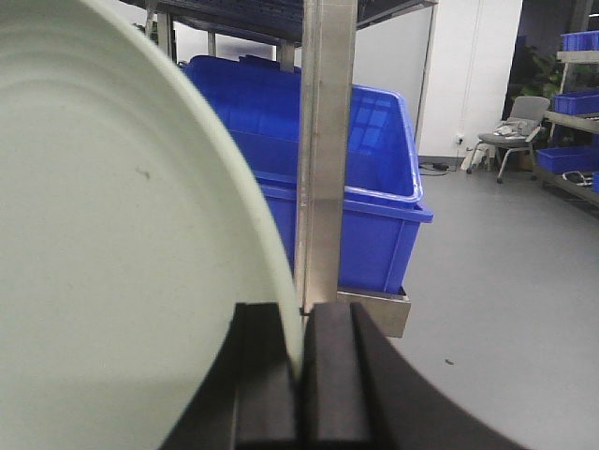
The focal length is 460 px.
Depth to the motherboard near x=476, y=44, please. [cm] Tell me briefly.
I can't find the motherboard in this picture.

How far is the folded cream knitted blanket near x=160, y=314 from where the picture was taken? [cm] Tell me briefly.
I can't see the folded cream knitted blanket here.

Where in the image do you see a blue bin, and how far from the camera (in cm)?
x=359, y=198, 70.2cm

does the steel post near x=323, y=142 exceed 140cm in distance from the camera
no

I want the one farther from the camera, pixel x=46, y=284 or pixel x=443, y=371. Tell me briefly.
Out of pixel x=46, y=284 and pixel x=443, y=371, the one further from the camera is pixel x=443, y=371.

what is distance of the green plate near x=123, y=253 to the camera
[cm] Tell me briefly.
The camera is separated from the green plate near x=123, y=253 by 14.2cm.

